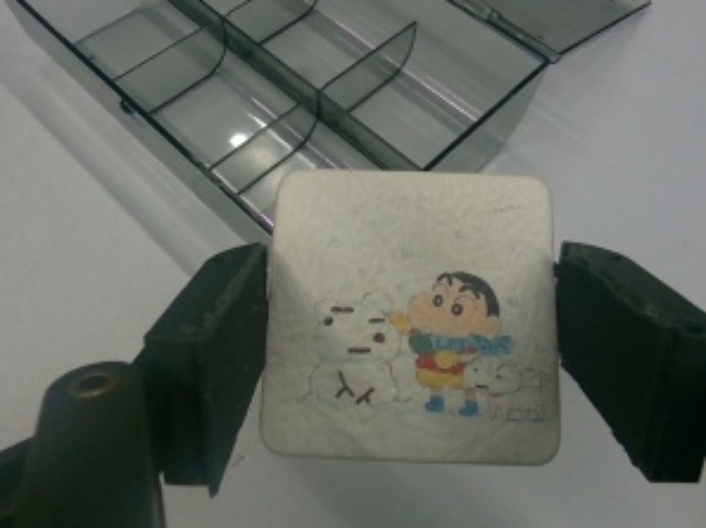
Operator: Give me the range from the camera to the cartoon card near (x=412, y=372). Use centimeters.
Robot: 9.2
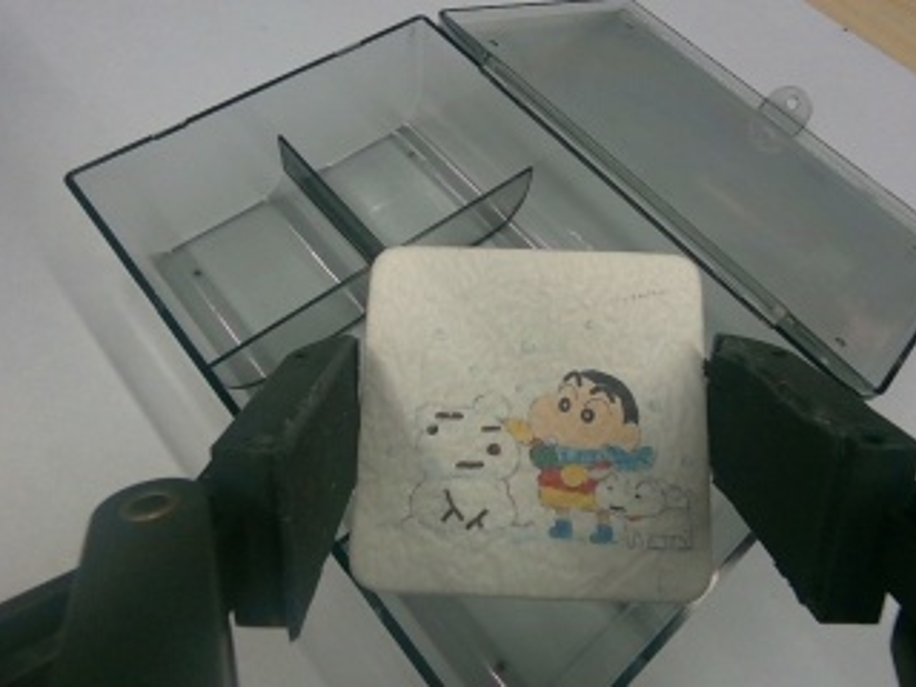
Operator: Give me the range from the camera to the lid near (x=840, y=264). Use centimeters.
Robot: 23.2
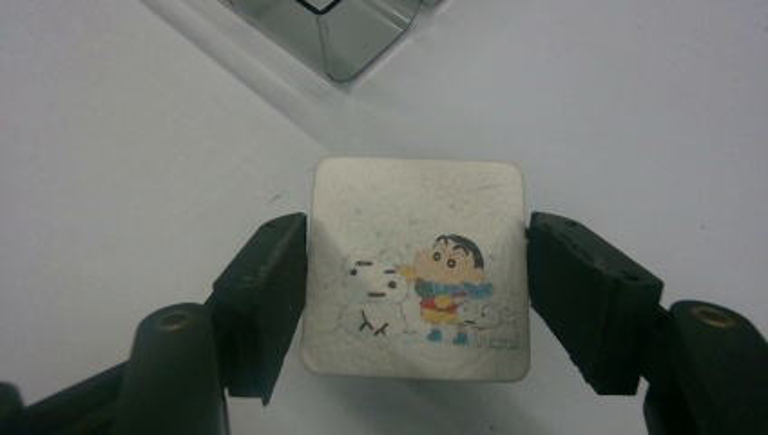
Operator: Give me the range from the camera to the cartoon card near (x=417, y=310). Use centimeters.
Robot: 9.1
